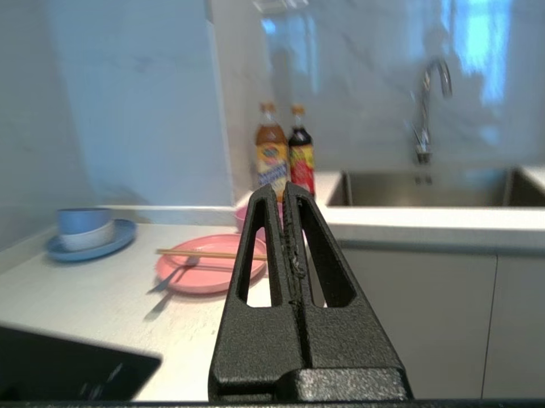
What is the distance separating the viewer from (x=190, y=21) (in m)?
0.737

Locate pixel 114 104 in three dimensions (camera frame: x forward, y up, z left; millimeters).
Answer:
(855, 237, 378)

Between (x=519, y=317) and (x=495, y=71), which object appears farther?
(x=495, y=71)

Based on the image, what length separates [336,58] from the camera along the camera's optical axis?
4.212 ft

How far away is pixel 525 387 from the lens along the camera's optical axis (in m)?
0.859

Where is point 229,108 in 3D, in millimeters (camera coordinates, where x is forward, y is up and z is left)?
(825, 214, 98)

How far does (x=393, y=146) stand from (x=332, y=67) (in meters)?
0.350

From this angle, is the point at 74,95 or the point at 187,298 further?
the point at 74,95

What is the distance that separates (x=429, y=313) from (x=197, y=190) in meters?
0.615

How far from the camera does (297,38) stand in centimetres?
129.5

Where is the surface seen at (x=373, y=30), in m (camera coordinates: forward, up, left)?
(1.226, 0.564, -0.325)

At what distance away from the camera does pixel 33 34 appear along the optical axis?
2.597 ft

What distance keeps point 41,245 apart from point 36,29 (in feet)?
1.609

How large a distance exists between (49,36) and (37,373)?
30.04 inches

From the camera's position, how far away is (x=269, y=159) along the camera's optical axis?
93.3 cm

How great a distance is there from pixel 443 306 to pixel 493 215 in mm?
230

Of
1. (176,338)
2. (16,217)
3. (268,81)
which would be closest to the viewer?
(176,338)

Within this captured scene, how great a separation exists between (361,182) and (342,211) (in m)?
0.444

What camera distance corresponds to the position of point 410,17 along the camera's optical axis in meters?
1.184

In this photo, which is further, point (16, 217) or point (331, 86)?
point (331, 86)

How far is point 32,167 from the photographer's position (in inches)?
31.44

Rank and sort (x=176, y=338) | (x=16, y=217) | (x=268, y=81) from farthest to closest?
(x=268, y=81) → (x=16, y=217) → (x=176, y=338)

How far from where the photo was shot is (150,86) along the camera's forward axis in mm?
814
